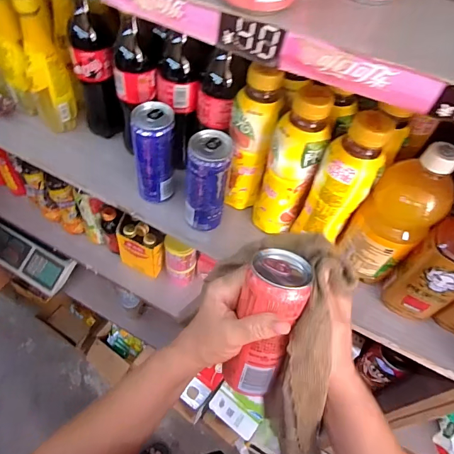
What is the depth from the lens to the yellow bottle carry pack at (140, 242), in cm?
81.0
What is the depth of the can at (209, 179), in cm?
50.1
